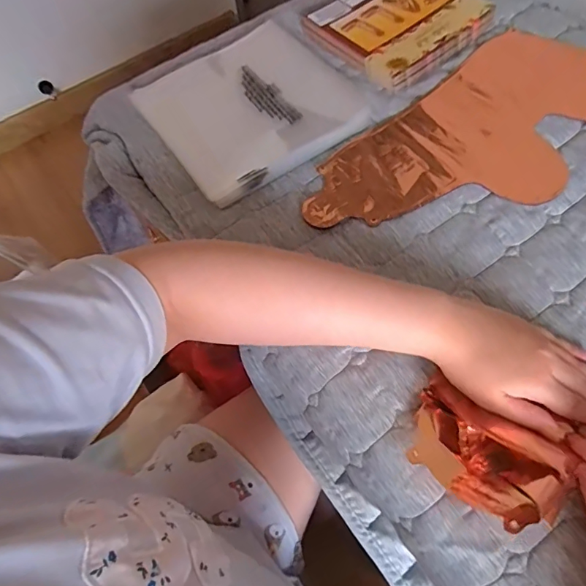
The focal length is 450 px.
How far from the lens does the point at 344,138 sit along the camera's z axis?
51.9 centimetres

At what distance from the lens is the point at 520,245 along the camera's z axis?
1.429 ft

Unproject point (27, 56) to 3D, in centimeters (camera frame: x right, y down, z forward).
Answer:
(-74.1, -66.4, 138.6)

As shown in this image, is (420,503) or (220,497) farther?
(220,497)

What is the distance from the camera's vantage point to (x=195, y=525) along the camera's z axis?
1.094 ft

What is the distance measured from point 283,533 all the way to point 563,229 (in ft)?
1.56

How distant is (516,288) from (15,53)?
1.51 metres

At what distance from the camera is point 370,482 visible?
37.5cm

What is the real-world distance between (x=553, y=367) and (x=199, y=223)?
36.5 centimetres

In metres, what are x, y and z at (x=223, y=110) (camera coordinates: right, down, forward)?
(-0.079, -0.215, 0.554)

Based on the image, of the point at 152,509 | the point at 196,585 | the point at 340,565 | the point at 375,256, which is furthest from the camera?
the point at 340,565

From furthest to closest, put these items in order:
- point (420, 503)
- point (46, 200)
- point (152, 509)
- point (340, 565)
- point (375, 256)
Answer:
point (46, 200) > point (340, 565) > point (375, 256) > point (420, 503) > point (152, 509)

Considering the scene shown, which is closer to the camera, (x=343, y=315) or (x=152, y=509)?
(x=152, y=509)

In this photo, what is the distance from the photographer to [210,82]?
0.57 meters

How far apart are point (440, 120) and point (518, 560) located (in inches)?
18.10

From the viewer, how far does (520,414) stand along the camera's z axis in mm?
332

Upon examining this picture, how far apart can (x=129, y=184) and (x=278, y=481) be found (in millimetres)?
407

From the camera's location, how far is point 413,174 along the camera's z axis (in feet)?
1.61

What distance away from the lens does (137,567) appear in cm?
25.4

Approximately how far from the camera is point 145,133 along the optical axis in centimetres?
54.6

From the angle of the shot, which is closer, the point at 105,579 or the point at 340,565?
the point at 105,579

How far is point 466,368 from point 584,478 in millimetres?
115

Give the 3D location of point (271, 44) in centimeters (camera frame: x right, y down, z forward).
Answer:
(-2.3, -31.5, 59.5)
